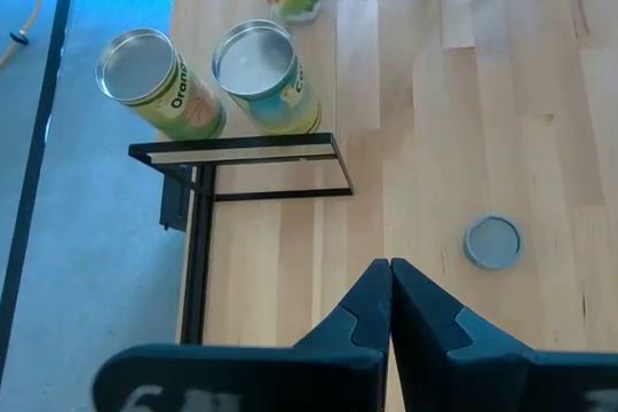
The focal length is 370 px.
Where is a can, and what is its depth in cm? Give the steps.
Pixel: (147, 78)
Edge pixels: (144, 117), (183, 59)
Apparent size = √((183 − 144)² + (117 − 59)²) = 70 px
True size ≈ 5.9 cm
Distance from the camera = focal length × true size / apparent size = 370 × 5.9 / 70 = 31.2 cm
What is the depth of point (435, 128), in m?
0.518
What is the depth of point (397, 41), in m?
0.558
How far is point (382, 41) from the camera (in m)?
0.562
